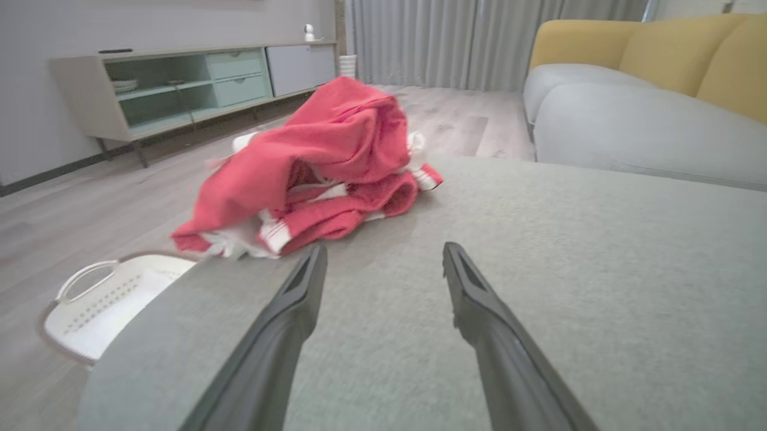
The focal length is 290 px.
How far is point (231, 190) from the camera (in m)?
0.217
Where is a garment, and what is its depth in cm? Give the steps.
Pixel: (323, 167)
Edge pixels: (196, 252), (407, 121)
Span in pixels = √((407 − 196)² + (252 − 121)²) = 248 px
True span ≈ 21.9 cm
Distance = focal length × true span / span in pixels = 290 × 21.9 / 248 = 25.6 cm
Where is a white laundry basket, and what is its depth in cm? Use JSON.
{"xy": [102, 302], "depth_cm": 55.4}
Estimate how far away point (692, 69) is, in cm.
121.1
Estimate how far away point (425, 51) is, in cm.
334.1
